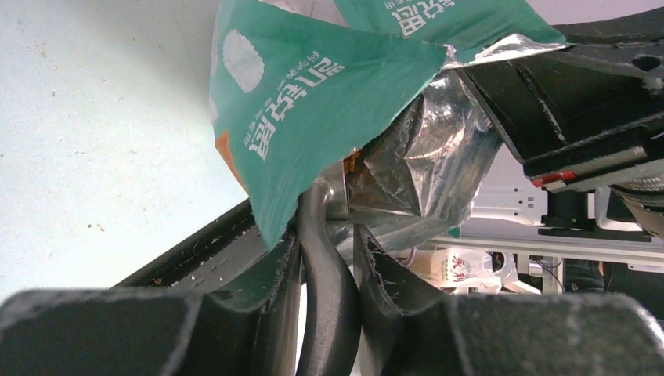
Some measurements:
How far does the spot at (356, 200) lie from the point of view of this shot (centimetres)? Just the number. 17.6
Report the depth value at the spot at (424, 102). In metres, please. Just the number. 0.172
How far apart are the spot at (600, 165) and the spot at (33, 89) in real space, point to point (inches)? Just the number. 14.3
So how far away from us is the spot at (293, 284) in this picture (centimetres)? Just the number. 9.6
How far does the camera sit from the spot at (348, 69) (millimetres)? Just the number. 154
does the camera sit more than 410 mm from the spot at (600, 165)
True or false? False.
